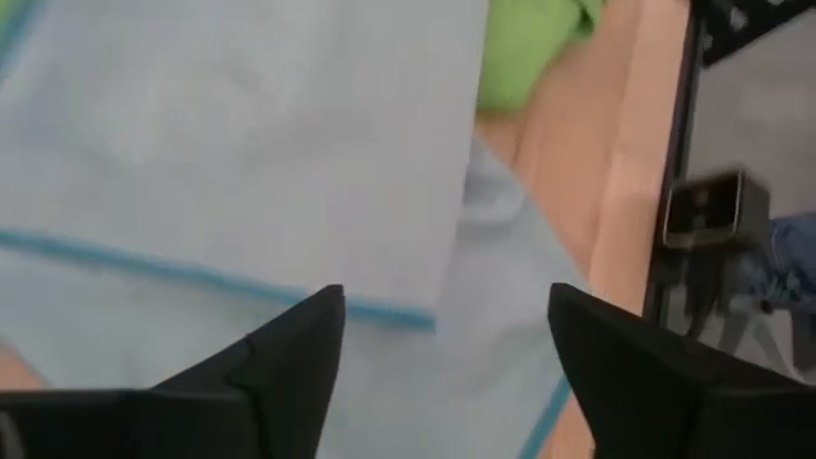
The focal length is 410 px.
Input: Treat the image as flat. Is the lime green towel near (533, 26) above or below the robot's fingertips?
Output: above
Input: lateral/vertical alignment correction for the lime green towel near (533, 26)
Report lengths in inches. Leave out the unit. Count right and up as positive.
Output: [2.4, 3.5]
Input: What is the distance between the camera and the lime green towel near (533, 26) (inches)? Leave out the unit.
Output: 9.5
